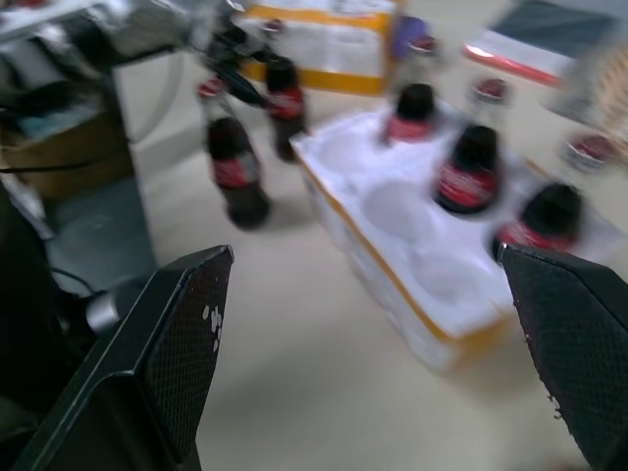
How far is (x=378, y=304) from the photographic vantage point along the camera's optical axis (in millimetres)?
387

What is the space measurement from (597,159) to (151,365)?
287 millimetres

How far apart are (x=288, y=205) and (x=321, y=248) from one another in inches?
3.10

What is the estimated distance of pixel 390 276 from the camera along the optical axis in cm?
31.3

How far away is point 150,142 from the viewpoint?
0.584 metres

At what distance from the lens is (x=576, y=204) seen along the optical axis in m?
0.269

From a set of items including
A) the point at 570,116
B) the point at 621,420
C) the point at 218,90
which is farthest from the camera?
the point at 570,116

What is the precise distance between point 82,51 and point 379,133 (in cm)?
31.2

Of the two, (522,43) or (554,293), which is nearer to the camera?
(554,293)

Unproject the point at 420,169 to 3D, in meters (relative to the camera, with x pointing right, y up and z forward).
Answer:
(0.108, 0.064, 0.372)

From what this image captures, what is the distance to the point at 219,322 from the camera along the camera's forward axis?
3.45 inches

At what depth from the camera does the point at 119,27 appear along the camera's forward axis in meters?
0.388

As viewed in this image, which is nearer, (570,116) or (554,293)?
(554,293)

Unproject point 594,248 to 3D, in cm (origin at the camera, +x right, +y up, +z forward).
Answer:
(21.3, -1.0, 28.4)

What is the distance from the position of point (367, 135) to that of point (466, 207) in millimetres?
135

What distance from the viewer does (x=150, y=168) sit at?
55.0cm

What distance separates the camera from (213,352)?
8.3cm

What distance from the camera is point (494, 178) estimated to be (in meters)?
0.321

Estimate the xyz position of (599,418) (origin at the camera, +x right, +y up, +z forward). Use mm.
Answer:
(50, -31, 66)

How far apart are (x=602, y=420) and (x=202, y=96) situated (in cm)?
34.8

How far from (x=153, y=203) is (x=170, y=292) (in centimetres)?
47.8

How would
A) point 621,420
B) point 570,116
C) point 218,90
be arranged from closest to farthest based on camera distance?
point 621,420
point 218,90
point 570,116

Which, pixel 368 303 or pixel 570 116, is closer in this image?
pixel 368 303
